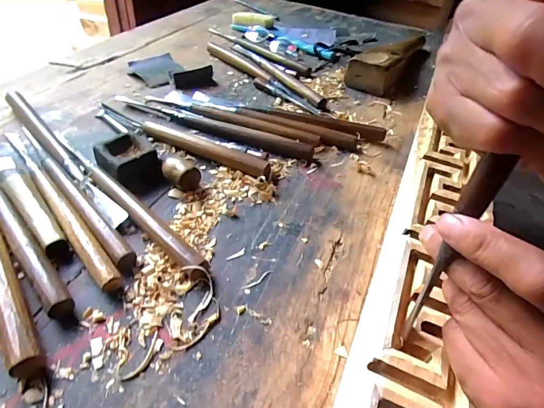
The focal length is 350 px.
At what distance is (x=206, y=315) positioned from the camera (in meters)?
0.255

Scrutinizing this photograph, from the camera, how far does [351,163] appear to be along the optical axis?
0.406m

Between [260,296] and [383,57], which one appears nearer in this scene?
[260,296]

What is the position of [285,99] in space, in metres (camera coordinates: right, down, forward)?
(0.019, -0.148, 0.503)

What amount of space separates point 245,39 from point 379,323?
0.595 m

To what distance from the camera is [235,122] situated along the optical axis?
1.414 feet

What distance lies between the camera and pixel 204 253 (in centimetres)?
29.7

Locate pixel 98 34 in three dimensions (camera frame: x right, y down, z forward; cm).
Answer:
(-73.5, -71.9, 149.9)

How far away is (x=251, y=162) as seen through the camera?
370 millimetres

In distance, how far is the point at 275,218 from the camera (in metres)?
0.334

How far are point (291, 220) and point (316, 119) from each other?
171 mm

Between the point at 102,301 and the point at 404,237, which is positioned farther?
the point at 404,237

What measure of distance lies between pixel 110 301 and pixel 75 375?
2.05 inches

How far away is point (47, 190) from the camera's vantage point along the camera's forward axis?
0.317 metres

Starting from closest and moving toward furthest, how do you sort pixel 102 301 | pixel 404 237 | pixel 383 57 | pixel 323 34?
pixel 102 301 → pixel 404 237 → pixel 383 57 → pixel 323 34

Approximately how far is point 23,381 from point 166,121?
310 millimetres

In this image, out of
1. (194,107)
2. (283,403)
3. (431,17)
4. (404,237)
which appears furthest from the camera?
(431,17)

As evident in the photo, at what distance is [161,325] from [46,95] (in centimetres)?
37.6

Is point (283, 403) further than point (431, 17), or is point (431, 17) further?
point (431, 17)

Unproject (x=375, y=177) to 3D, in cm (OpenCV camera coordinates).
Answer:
(11.5, -3.0, 39.1)

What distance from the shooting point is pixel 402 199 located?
13.65 inches

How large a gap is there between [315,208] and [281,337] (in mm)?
139

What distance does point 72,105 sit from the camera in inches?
17.74
